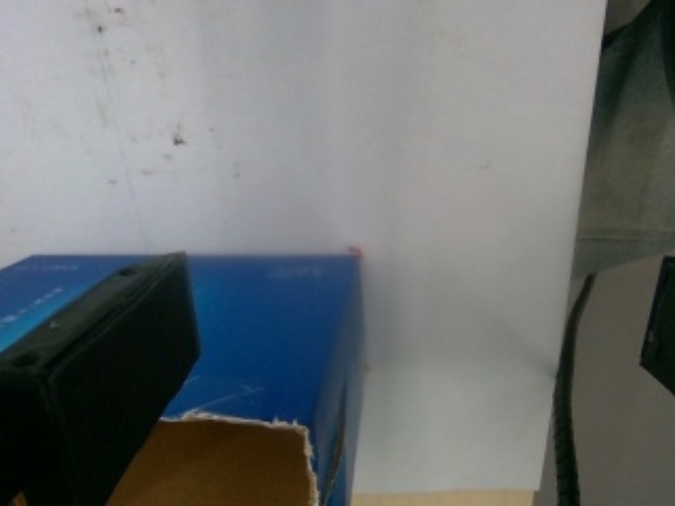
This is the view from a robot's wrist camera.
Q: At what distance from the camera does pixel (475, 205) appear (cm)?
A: 29.1 centimeters
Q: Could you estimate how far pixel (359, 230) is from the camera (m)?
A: 0.309 meters
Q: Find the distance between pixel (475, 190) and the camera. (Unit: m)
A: 0.288 meters
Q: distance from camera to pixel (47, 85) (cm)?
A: 30.4 centimeters
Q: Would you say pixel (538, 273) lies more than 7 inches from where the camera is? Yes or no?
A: yes
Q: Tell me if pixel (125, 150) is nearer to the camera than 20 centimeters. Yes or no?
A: no
